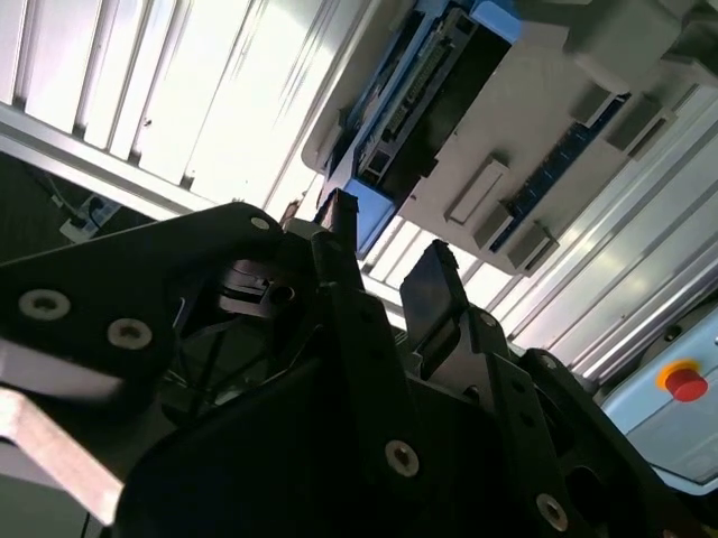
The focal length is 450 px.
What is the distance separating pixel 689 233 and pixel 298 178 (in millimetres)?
326

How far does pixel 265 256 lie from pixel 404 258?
278mm

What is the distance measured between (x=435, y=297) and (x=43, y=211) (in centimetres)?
144.4

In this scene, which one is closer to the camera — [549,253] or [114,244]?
[114,244]

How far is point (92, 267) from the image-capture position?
0.249 ft

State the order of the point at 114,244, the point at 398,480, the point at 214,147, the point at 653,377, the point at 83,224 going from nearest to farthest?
the point at 398,480, the point at 114,244, the point at 214,147, the point at 653,377, the point at 83,224

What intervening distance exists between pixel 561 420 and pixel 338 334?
0.202ft

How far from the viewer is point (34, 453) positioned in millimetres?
66

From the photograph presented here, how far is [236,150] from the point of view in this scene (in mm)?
326

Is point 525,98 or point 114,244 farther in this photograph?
point 525,98

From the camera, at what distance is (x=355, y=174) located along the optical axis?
0.571 feet

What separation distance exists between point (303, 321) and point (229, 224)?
0.029 m

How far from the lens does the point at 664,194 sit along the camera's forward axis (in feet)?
1.139

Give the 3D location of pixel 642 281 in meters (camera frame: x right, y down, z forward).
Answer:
(0.254, 0.015, 0.393)

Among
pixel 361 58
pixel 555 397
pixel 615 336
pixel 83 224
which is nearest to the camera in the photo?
pixel 555 397

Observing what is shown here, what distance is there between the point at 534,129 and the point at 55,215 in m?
1.363

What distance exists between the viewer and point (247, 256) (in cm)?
10.3

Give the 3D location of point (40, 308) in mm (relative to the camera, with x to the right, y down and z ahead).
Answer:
(-47, 6, 65)

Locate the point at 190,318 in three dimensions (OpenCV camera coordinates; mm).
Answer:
(-37, 12, 99)

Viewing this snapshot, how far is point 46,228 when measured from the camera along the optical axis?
1.272 meters

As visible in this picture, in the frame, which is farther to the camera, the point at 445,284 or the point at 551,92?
the point at 551,92

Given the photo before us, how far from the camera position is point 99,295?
0.235 feet

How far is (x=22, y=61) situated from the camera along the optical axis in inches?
11.48
